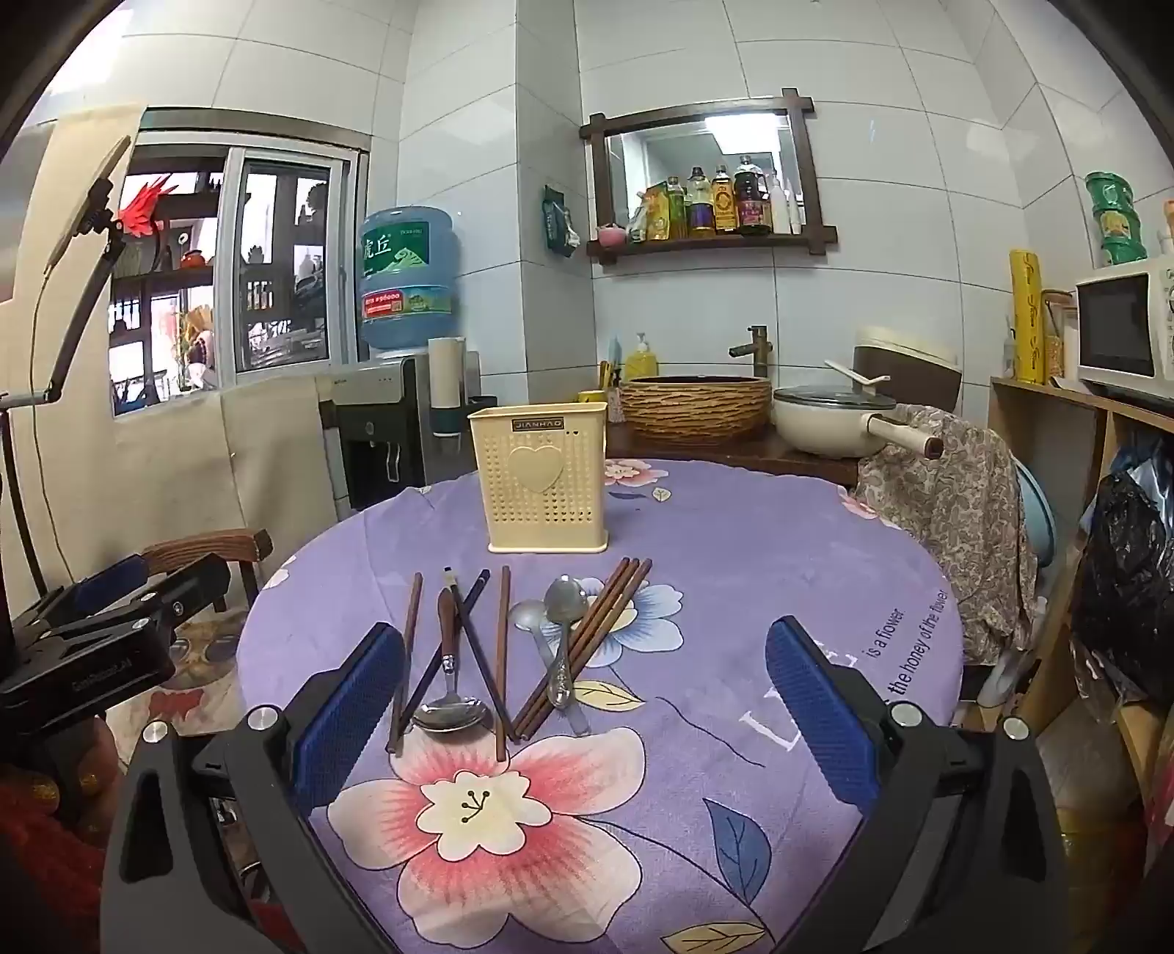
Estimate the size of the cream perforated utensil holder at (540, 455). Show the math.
True size ~ 16.0 cm
Edges: (537, 405), (538, 551)
Size in pixels = sqrt((538 - 537)**2 + (551 - 405)**2) = 146 px
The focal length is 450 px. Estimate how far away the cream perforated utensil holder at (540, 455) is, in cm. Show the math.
Depth = focal length * true size / size in pixels = 450 * 16.0 / 146 = 49.3 cm
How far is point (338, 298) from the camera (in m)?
1.109
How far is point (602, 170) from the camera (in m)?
1.223
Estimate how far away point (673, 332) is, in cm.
132.9
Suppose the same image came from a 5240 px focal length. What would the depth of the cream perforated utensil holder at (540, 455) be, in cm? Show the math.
Depth = focal length * true size / size in pixels = 5240 * 16.0 / 146 = 574.2 cm
